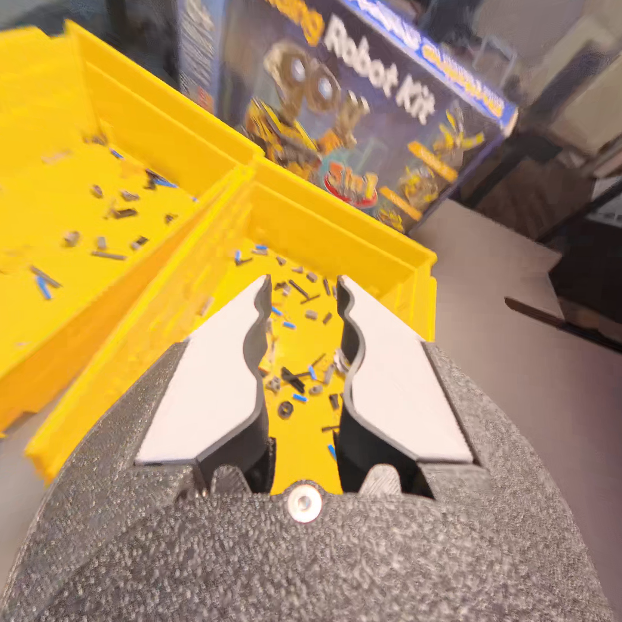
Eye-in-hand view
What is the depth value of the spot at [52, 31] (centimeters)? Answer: Approximately 135.7 cm.
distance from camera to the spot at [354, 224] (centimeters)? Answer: 31.4 cm, roughly.
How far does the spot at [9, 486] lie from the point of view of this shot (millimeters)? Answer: Roughly 199 mm from the viewpoint.
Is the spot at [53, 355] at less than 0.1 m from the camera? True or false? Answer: false
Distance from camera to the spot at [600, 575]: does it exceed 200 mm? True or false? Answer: true
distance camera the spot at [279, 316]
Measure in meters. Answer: The depth is 0.330 m.
